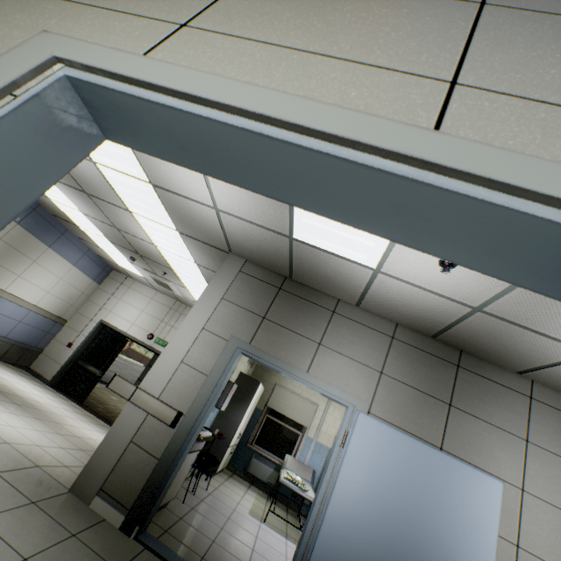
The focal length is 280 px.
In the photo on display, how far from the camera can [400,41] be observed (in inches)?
31.3

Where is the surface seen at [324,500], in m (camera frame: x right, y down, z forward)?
(0.45, 2.24, 2.85)

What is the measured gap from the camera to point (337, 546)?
262cm

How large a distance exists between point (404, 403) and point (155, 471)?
2862mm

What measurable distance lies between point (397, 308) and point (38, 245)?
8932 millimetres

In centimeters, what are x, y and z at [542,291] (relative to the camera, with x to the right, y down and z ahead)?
(59, 2, 64)

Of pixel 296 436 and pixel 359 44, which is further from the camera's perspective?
pixel 296 436

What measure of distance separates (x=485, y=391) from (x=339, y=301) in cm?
198

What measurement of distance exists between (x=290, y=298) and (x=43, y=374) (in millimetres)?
8941

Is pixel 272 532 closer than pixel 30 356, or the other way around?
pixel 272 532

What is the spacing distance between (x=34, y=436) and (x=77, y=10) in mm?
4999

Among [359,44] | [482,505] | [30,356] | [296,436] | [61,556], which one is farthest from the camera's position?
[30,356]

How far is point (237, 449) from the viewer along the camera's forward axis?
24.3 feet

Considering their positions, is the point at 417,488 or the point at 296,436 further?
the point at 296,436

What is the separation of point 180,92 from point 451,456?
12.4 feet

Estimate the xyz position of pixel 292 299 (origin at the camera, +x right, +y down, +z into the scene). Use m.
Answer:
(0.17, 0.26, 3.92)

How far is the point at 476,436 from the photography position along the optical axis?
3096 millimetres

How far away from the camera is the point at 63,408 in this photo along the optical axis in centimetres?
654

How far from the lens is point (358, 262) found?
3.01 m

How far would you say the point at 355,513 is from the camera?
272 centimetres

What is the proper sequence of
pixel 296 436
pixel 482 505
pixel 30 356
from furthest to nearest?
1. pixel 30 356
2. pixel 296 436
3. pixel 482 505

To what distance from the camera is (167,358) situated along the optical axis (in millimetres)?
3562

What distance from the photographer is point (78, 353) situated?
8.80m
